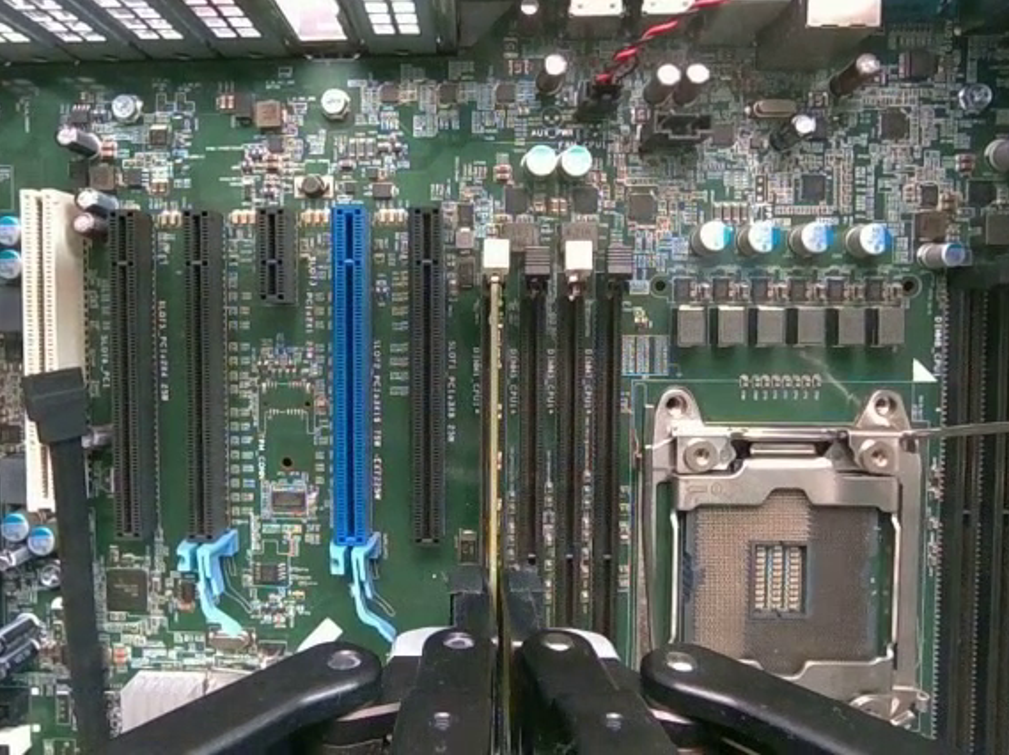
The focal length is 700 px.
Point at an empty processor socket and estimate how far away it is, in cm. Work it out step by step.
Position in the image: (779, 569)
Endpoints: (647, 540), (923, 548)
Size in pixels = sqrt((923 - 647)**2 + (548 - 540)**2) = 276 px
Real size ~ 7.5 cm
Distance from the camera = focal length * real size / size in pixels = 700 * 7.5 / 276 = 19.0 cm
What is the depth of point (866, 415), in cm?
18.7
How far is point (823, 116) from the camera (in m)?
0.186
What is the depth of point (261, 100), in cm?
19.2
